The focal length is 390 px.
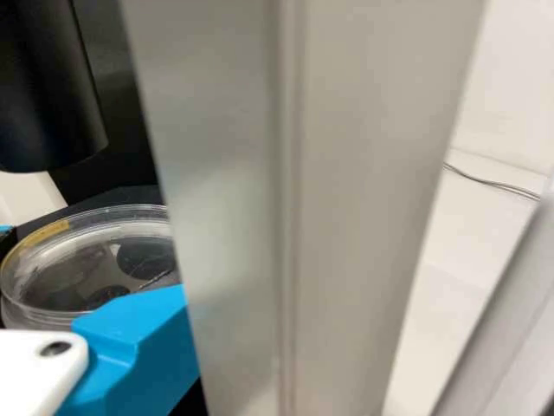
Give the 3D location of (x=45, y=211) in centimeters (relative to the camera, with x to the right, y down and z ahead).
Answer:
(-14.3, 0.3, 24.2)

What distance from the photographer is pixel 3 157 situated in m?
0.120

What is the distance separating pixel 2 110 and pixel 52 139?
0.58 inches

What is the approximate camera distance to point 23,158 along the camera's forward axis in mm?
121

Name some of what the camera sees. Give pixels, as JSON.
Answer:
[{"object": "petri dish", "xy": [65, 265]}, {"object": "upright pillar", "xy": [304, 209]}, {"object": "yellowish strip", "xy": [48, 232]}]

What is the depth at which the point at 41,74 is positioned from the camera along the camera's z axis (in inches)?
4.41

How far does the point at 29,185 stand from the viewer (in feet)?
0.794

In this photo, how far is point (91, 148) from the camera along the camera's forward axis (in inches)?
5.18

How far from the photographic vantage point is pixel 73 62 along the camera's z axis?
0.392 ft

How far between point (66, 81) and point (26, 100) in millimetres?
12

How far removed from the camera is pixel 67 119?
0.400 ft

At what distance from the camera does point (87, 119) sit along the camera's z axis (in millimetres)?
128

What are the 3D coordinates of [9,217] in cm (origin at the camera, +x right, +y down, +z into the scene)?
(-15.7, 0.6, 23.0)
